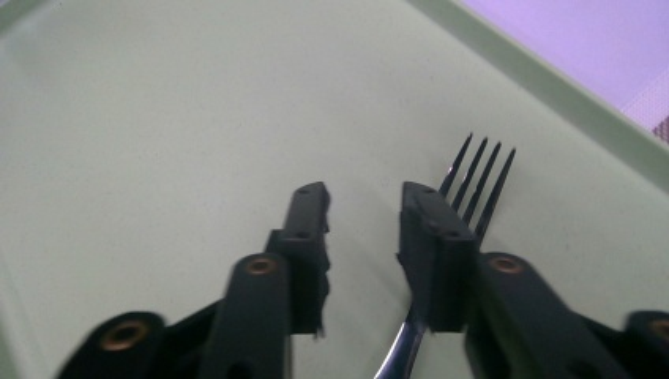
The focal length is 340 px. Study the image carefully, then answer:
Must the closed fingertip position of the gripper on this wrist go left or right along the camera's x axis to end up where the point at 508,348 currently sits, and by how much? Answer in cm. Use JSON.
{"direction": "right", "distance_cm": 2.0}

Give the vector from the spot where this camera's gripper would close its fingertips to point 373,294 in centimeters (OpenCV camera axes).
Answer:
(0.7, 3.4, 2.8)

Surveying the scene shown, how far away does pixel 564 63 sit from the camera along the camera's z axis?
162mm

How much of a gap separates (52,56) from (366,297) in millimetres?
240

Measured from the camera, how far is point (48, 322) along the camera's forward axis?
0.16 m

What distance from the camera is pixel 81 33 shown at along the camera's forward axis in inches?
8.51

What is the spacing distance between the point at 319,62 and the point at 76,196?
0.14m

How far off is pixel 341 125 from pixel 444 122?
4.8 cm

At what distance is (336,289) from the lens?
143 mm

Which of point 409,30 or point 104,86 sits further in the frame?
point 104,86

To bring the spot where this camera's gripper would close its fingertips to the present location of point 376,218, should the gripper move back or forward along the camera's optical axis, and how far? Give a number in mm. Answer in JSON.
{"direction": "forward", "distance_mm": 37}

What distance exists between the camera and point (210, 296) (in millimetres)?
150

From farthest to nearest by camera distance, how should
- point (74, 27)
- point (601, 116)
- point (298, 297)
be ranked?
point (74, 27) > point (601, 116) > point (298, 297)

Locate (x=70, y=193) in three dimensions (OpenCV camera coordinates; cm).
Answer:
(-13.7, 0.2, 17.7)

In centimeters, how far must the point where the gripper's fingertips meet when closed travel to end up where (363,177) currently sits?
4.7

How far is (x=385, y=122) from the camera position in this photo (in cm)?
16.4

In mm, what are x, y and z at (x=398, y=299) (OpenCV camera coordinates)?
(26, 44, 138)

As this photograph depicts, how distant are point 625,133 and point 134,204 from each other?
220 mm

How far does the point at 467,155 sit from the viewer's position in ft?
0.50

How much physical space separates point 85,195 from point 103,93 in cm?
6.2

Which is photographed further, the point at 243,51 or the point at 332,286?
the point at 243,51

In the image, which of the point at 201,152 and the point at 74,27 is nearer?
the point at 201,152

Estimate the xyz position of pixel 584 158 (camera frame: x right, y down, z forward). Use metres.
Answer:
(0.107, -0.013, 0.144)

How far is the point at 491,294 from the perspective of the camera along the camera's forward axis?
0.208ft

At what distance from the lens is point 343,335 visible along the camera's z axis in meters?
0.14

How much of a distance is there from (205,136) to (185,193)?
31 mm

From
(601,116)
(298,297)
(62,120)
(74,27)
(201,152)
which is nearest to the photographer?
(298,297)
